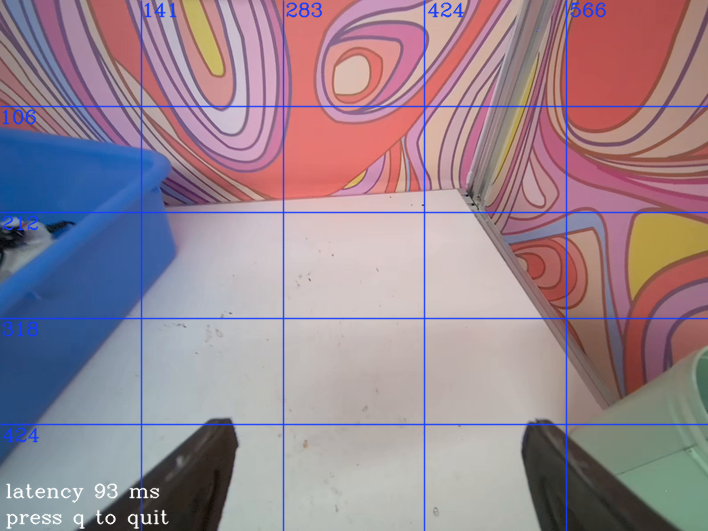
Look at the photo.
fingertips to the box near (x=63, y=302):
340 mm
